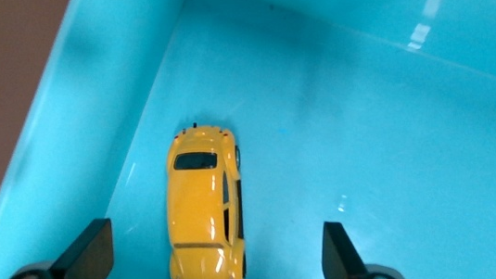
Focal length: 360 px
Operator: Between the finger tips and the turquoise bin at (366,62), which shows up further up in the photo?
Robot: The turquoise bin at (366,62).
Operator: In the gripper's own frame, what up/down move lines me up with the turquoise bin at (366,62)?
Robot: 75 millimeters up.
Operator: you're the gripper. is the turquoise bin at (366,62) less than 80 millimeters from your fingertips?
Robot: No.
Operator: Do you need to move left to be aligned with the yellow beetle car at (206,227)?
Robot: Yes.
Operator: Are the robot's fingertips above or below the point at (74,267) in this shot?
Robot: Above.
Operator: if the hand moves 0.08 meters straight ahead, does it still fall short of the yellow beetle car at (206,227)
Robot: No.
